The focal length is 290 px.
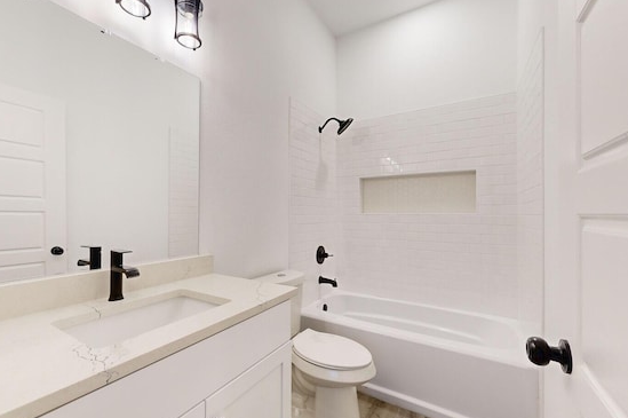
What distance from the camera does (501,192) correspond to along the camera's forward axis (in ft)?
7.49

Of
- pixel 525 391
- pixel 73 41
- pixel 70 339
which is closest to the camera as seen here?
pixel 70 339

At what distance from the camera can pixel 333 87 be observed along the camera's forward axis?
9.59ft

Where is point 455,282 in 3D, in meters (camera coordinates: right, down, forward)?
(1.13, 0.59, 2.44)

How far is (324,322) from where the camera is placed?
6.84 ft

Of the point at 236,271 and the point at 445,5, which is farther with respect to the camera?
the point at 445,5

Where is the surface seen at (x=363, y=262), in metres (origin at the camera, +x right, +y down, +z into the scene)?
(0.46, 0.51, 2.82)

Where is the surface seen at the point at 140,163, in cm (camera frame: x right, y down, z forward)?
(-77, -20, 124)

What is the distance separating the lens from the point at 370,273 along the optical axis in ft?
9.12

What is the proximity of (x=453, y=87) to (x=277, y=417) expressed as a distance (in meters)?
2.58

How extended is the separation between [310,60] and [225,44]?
1030mm

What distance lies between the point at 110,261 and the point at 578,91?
145cm

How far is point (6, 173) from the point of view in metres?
0.84

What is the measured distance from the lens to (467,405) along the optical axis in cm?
169

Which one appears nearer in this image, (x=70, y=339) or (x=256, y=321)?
(x=70, y=339)

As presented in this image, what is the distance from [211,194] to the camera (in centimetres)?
157

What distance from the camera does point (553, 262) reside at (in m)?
1.28

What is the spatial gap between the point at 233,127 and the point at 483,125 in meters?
1.89

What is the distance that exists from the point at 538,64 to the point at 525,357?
1538 millimetres

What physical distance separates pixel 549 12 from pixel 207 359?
1.95 m

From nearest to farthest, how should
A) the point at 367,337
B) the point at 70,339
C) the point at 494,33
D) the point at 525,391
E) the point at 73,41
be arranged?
the point at 70,339, the point at 73,41, the point at 525,391, the point at 367,337, the point at 494,33

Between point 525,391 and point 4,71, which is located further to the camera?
point 525,391

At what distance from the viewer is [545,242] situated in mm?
1449
